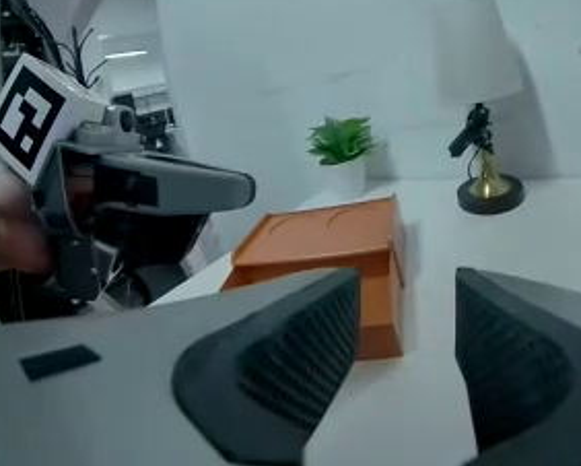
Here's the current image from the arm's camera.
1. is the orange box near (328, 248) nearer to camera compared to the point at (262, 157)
yes
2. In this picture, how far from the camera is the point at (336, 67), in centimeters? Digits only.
72.5
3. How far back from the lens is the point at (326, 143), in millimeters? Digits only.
716
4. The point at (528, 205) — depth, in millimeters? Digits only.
457
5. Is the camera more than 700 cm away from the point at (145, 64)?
no
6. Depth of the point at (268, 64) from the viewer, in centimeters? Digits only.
90.2
